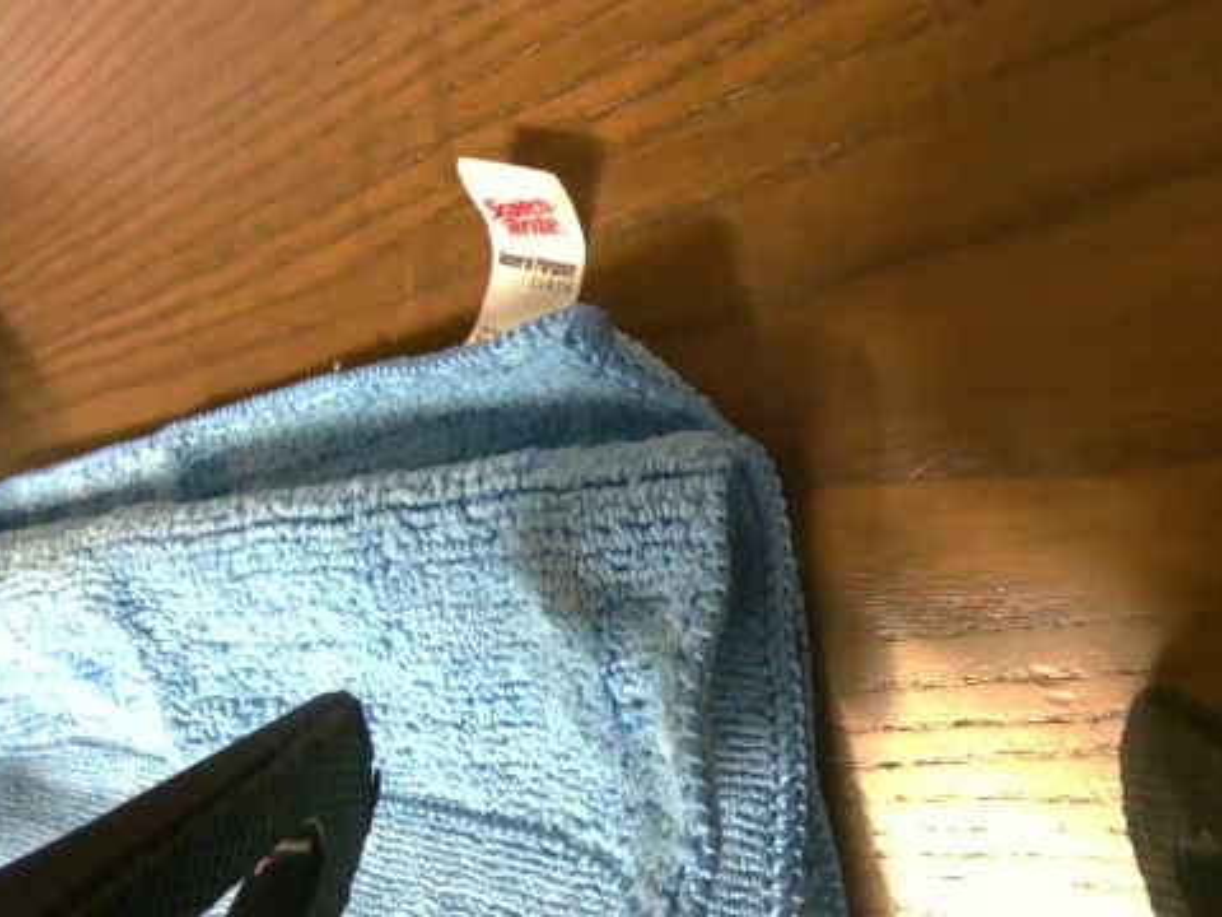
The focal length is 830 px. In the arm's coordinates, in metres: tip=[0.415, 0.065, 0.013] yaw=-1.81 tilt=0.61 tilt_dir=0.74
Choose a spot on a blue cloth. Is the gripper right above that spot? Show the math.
Blue cloth: pixel (464, 533)
Where the gripper would land: (804, 702)
Offset right in the picture ≈ -0.049 m
Offset up in the picture ≈ 0.020 m
Picture right, in the arm's axes = (cos(yaw), sin(yaw)) = (cos(-1.81), sin(-1.81)) = (-0.237, -0.972)
Picture up, in the arm's axes = (-sin(yaw), cos(yaw)) = (0.972, -0.237)
Move = offset right × picture right + offset up × picture up = -0.049 × (-0.237, -0.972) + 0.020 × (0.972, -0.237) = (0.031, 0.043) m
Target = tip + move = (0.415, 0.065) + (0.031, 0.043) = (0.446, 0.108) m
Distance to move = √(0.031² + 0.043²) = 0.053 m
Lined up (within 0.02 m)? 0.053 ≥ 0.02, so no
